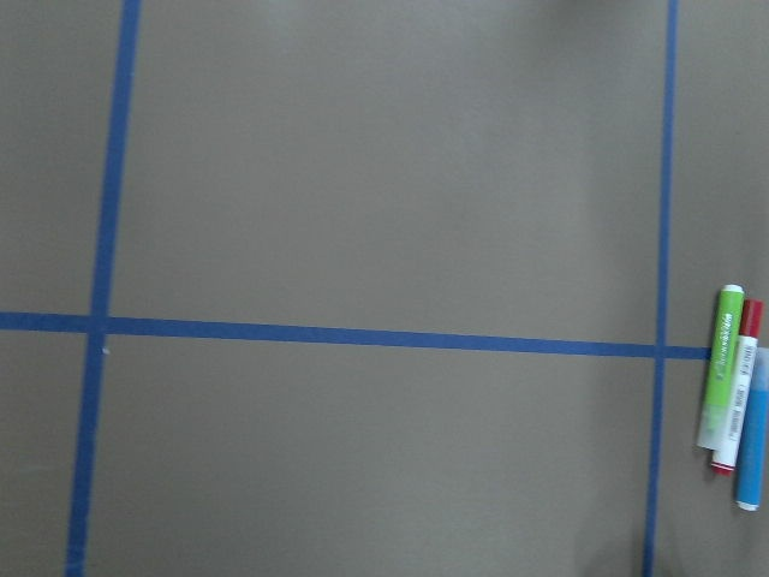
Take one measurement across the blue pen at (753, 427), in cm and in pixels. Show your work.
Actual size ≈ 13.2 cm
Edge pixels: (747, 510), (760, 348)
Size in pixels = √((760 - 747)² + (510 - 348)²) = 163 px
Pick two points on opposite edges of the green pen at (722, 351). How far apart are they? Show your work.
Actual size ≈ 13.2 cm
Edge pixels: (709, 448), (732, 285)
Size in pixels = √((732 - 709)² + (448 - 285)²) = 165 px
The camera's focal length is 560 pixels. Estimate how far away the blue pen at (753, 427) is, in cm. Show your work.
Depth = focal length · actual size / size in pixels = 560 · 13.2 / 163 = 45.3 cm
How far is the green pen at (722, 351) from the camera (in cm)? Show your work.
Depth = focal length · actual size / size in pixels = 560 · 13.2 / 165 = 44.8 cm
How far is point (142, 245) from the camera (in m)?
0.33
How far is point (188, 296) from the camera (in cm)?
33.7
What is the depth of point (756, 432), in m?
0.45
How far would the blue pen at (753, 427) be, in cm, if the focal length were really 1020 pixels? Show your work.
Depth = focal length · actual size / size in pixels = 1020 · 13.2 / 163 = 82.6 cm
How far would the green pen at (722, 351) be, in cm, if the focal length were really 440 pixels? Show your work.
Depth = focal length · actual size / size in pixels = 440 · 13.2 / 165 = 35.2 cm
